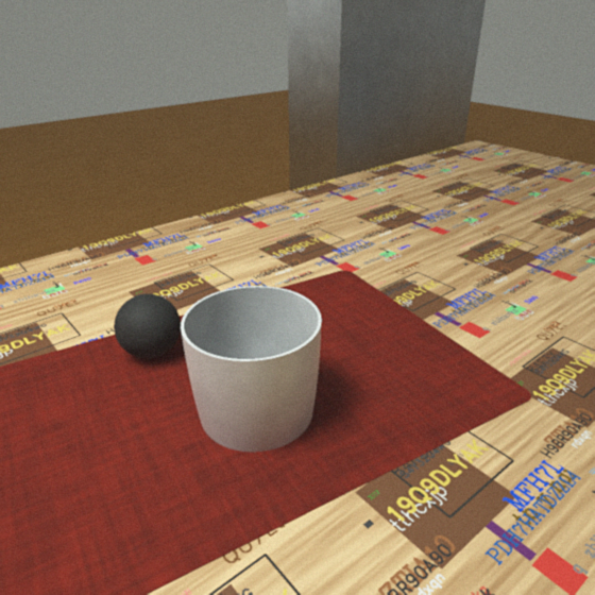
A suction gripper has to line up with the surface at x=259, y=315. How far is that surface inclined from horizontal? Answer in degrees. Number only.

88

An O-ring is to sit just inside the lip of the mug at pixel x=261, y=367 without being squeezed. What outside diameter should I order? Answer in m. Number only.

0.093

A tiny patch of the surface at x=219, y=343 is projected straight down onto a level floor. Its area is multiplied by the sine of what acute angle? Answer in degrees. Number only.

4

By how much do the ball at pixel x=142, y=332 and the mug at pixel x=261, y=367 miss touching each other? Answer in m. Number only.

0.025

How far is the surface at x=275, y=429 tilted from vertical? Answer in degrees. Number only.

6

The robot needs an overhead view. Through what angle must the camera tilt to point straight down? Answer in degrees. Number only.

60

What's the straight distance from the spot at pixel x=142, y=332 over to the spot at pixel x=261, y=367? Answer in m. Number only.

0.149

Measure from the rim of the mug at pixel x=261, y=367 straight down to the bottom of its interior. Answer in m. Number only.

0.080

